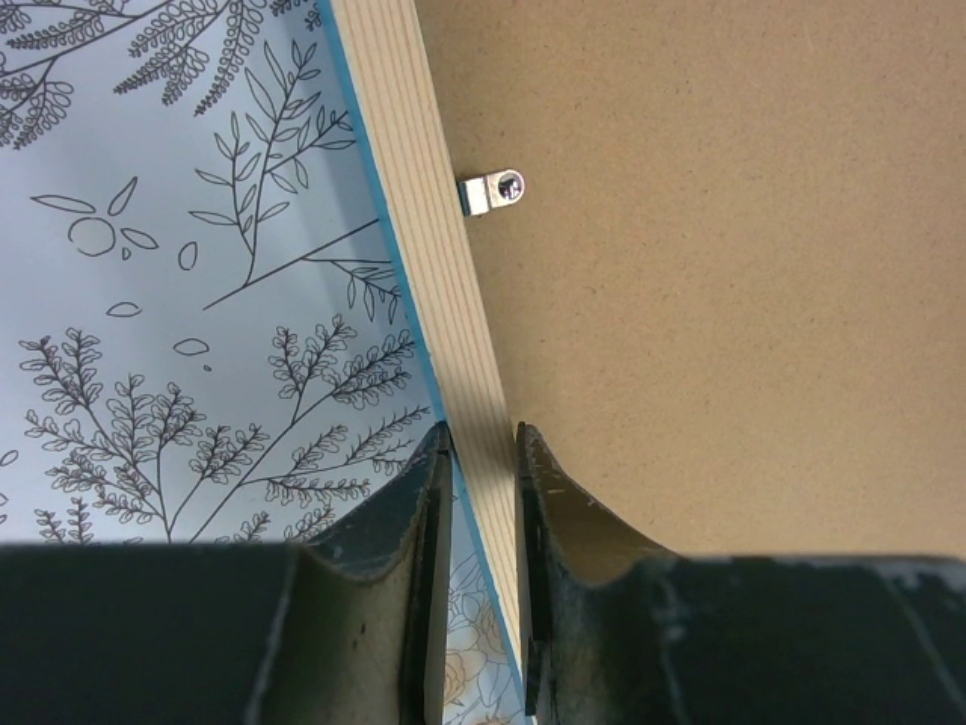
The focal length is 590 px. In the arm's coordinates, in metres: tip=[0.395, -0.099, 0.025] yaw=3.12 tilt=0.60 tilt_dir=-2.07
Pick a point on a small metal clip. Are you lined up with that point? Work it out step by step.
Small metal clip: pixel (498, 189)
Spot straight below the gripper: (484, 442)
Gap right in the picture ≈ 0.004 m
Gap up in the picture ≈ 0.061 m
Picture right, in the arm's axes = (cos(yaw), sin(yaw)) = (cos(3.12), sin(3.12)) = (-1.000, 0.022)
Picture up, in the arm's axes = (-sin(yaw), cos(yaw)) = (-0.022, -1.000)
Move = gap right · picture right + gap up · picture up = 0.004 · (-1.000, 0.022) + 0.061 · (-0.022, -1.000) = (-0.005, -0.061) m
Target = tip + move = (0.395, -0.099) + (-0.005, -0.061) = (0.390, -0.160) m
Length of the move = √((-0.005)² + (-0.061)²) = 0.061 m
Lined up (within 0.02 m)? 0.061 ≥ 0.02, so no
